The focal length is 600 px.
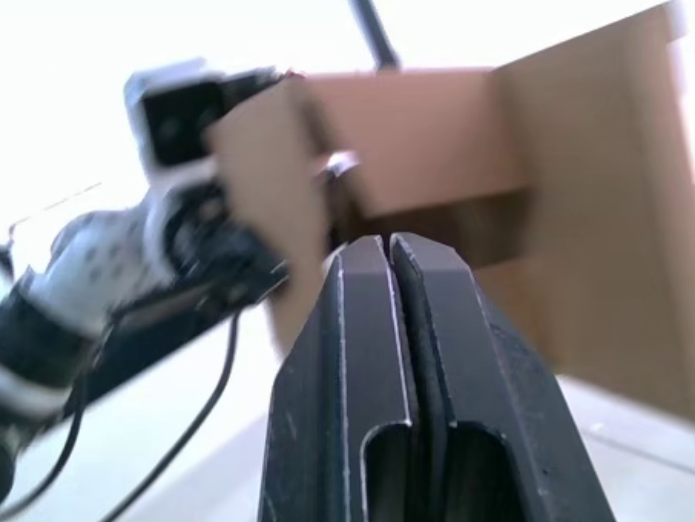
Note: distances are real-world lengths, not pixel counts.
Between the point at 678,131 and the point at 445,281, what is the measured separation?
0.088 metres

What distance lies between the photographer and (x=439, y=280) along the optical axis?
7.5 cm

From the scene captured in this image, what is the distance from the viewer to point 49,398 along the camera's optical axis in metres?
0.323

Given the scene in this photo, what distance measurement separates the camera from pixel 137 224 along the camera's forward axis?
0.294 meters

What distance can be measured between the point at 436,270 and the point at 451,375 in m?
0.017

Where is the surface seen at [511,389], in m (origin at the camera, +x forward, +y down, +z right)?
(0.063, 0.013, 0.017)

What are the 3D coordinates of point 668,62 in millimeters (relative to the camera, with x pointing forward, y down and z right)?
(128, -44, 71)

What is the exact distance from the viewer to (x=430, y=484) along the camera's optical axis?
0.209 ft

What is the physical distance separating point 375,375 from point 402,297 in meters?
0.016

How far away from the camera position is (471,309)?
2.80 inches

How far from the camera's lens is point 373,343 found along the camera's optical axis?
0.068 metres

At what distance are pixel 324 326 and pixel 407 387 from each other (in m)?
0.013

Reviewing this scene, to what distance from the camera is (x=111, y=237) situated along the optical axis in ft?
0.990

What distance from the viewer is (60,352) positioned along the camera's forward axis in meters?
0.315

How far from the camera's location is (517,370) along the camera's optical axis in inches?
2.60

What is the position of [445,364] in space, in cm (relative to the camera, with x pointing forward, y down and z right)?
(6.4, 1.1, 1.0)

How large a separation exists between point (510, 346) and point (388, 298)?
1.5 centimetres
